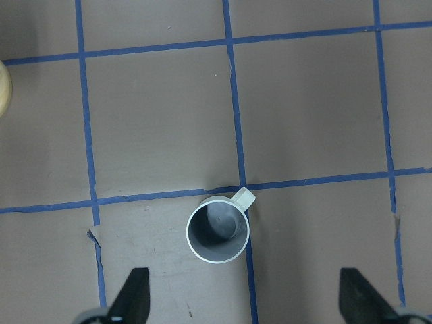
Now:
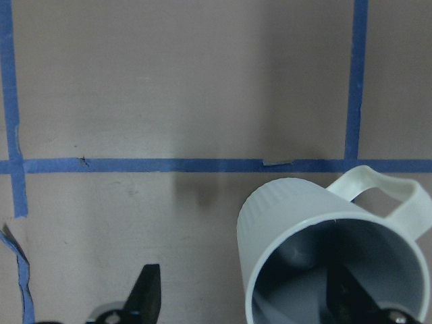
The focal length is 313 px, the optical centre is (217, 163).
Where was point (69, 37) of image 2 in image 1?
[116, 145]
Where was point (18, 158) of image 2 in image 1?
[95, 199]
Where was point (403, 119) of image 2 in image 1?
[264, 164]
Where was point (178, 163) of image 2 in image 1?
[165, 194]
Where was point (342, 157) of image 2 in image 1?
[239, 184]
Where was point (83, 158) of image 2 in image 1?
[123, 195]
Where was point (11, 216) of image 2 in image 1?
[92, 225]
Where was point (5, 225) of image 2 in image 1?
[89, 230]
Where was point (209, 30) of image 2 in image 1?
[174, 136]
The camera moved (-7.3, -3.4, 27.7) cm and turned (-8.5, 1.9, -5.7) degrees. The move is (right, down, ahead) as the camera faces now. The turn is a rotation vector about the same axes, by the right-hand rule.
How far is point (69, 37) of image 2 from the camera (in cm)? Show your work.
Match in image 1: (116, 145)
Lens distortion: small
With the camera's turn undone = (116, 145) rotated by (8.5, -1.9, 5.7) degrees = (107, 86)
Parallax in y = 86 - 37 = 49 px
Pixels from centre = 86 - 163 = -77 px
Depth = (focal length * move down - pixels from centre * move ahead) / parallax = (313 * (-3.4) - (-77) * 27.7) / 49 = (-1064.2 - (-2132.9)) / 49 = 1068.7 / 49 = 21.8 cm
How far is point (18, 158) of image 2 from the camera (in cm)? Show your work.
Match in image 1: (95, 199)
Lens distortion: small
With the camera's turn undone = (95, 199) rotated by (8.5, -1.9, 5.7) degrees = (83, 140)
Parallax in x = 83 - 18 = 65 px
Pixels from centre = 83 - 217 = -134 px
Depth = (focal length * move right - pixels from centre * move ahead) / parallax = (313 * (-7.3) - (-134) * 27.7) / 65 = (-2284.9 - (-3711.8)) / 65 = 1426.9 / 65 = 22.0 cm
